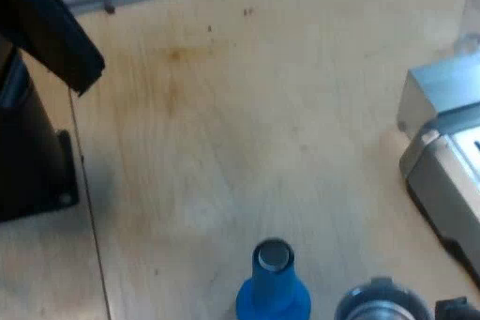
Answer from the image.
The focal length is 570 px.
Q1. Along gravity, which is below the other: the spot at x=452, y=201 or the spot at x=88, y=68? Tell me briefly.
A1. Of the spot at x=452, y=201 and the spot at x=88, y=68, the spot at x=452, y=201 is lower.

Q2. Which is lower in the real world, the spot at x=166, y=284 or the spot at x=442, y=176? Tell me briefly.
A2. The one that's lower is the spot at x=166, y=284.

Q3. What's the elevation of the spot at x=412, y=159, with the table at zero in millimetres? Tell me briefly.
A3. Relative to the table, the height of the spot at x=412, y=159 is 34 mm.

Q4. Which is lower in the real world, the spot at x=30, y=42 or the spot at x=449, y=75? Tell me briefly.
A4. Of the spot at x=30, y=42 and the spot at x=449, y=75, the spot at x=449, y=75 is lower.

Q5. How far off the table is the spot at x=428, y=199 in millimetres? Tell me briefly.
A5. Relative to the table, the height of the spot at x=428, y=199 is 25 mm.

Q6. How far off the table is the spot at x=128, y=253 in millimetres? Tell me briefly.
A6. Relative to the table, the height of the spot at x=128, y=253 is 0 mm.

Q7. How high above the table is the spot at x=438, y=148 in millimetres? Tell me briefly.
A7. Relative to the table, the height of the spot at x=438, y=148 is 54 mm.

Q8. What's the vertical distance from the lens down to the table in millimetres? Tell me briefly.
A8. The camera is 355 mm above the table.

